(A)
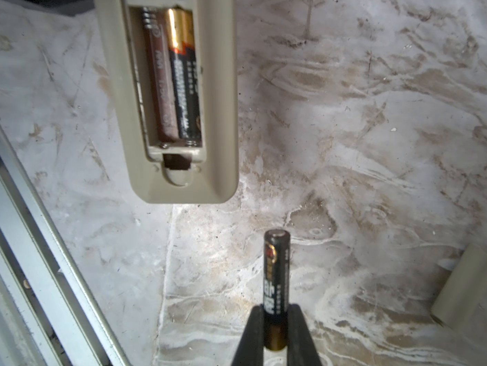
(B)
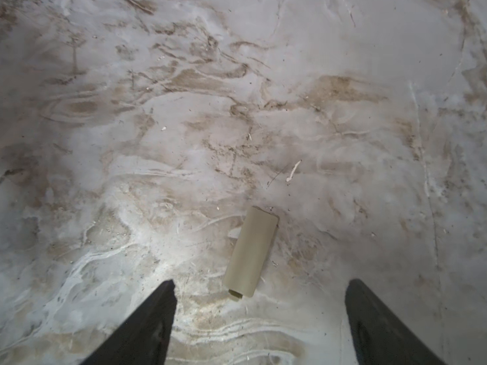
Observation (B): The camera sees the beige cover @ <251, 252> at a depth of 0.167 m.
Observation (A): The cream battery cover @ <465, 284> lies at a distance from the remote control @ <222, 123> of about 0.188 m.
